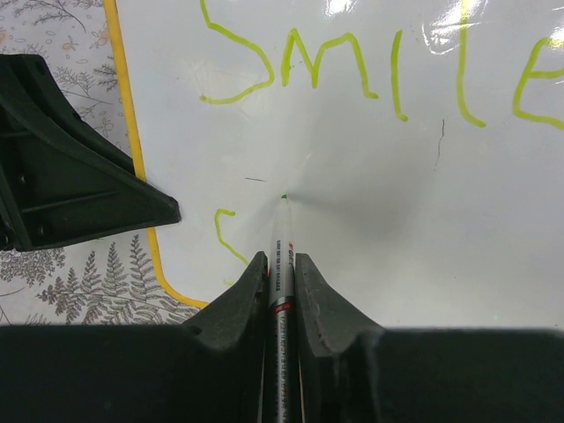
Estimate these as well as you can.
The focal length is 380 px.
the depth at point 173,305? In millimetres, please.
About 289 millimetres.
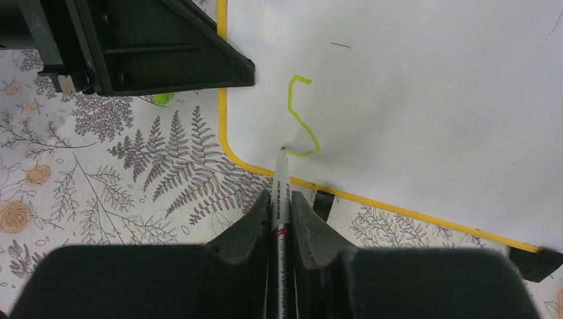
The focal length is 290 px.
the depth at point 373,211? In millimetres, please.
About 236 millimetres.
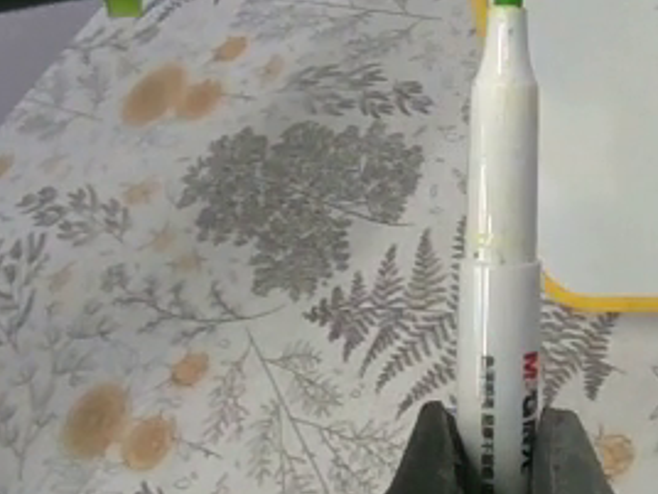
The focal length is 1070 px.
the depth at point 87,269? In millimetres, please.
About 608 millimetres.
